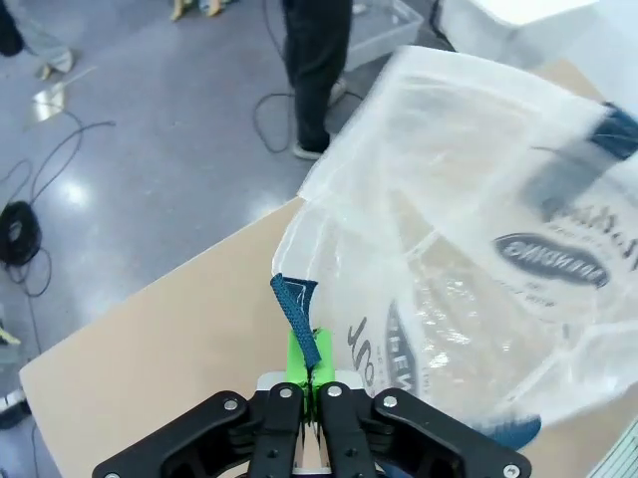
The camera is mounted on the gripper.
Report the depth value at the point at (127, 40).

The depth is 193.0 centimeters.

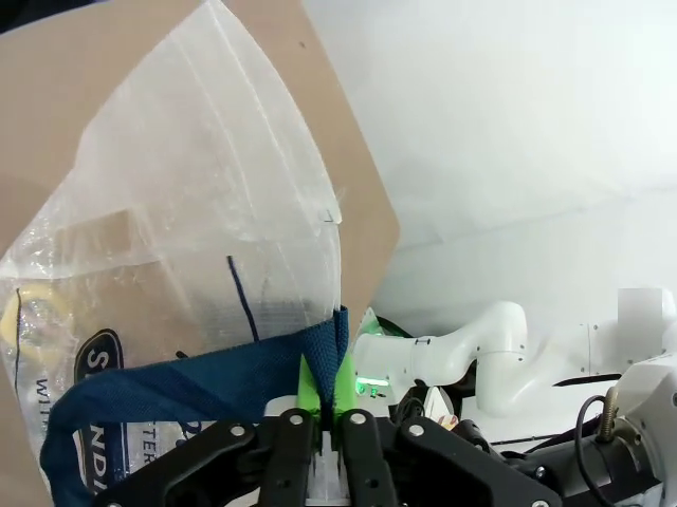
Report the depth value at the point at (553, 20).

The depth is 66.7 centimeters.

